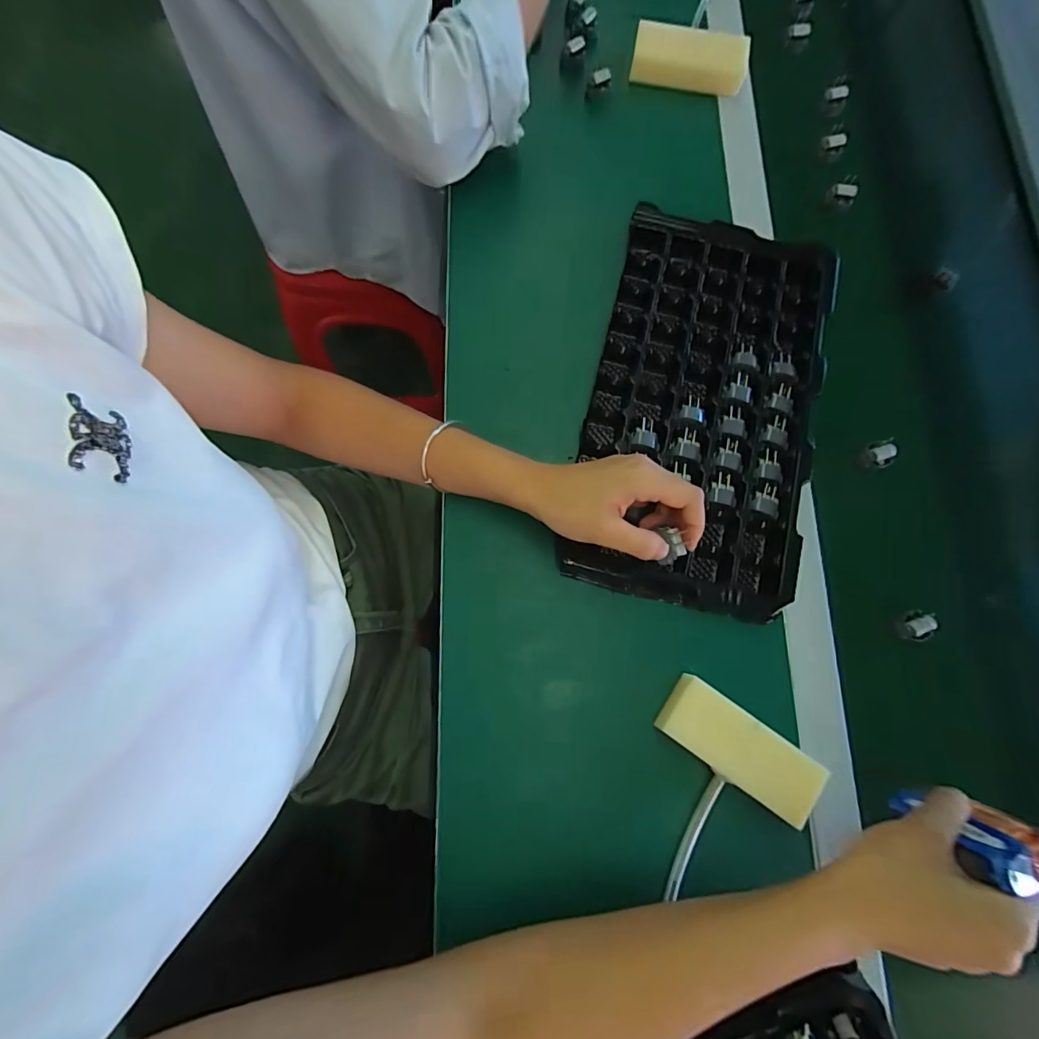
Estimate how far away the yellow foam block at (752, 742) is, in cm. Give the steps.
Endpoints: (667, 698), (815, 803)
True size ≈ 14.2 cm
Size in pixels = sqrt((815 - 667)^2 + (803 - 698)^2) = 181 px
Focal length ≈ 480 px
Distance from the camera = focal length * true size / size in pixels = 480 * 14.2 / 181 = 37.7 cm
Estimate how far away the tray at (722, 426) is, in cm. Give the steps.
Endpoints: (754, 232), (669, 604)
True size ≈ 34.9 cm
Size in pixels = sqrt((754 - 669)^2 + (604 - 232)^2) = 382 px
Distance from the camera = focal length * true size / size in pixels = 480 * 34.9 / 382 = 43.9 cm
